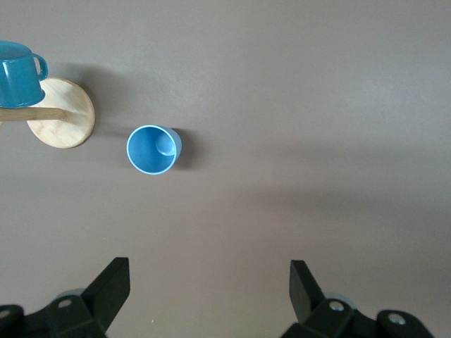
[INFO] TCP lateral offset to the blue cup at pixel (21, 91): Left 0.284 meters.
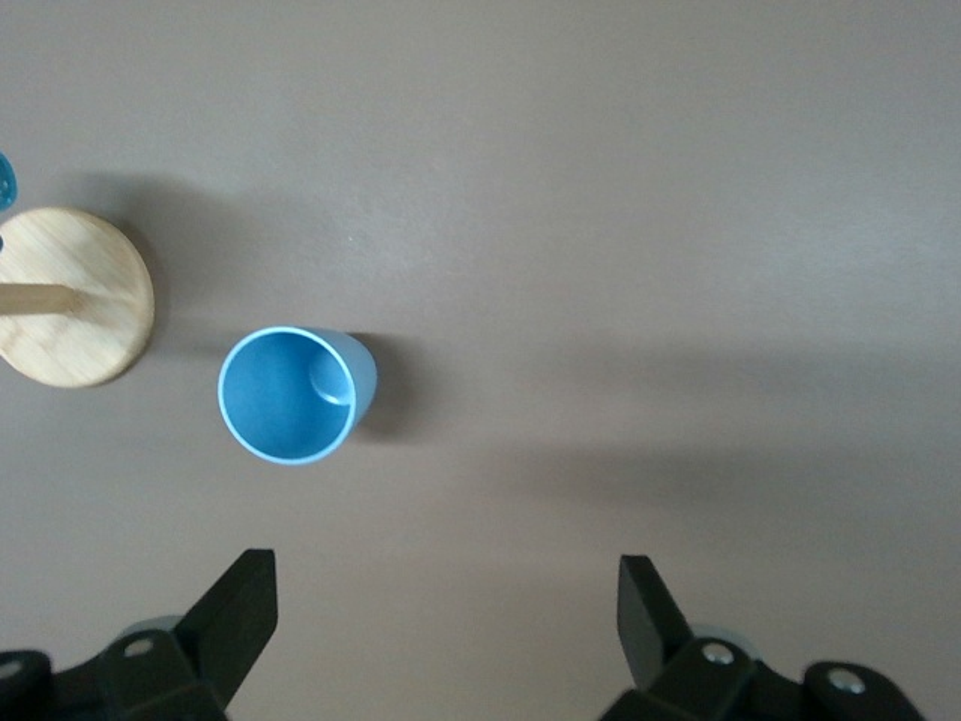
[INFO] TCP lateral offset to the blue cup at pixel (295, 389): Left 0.123 meters.
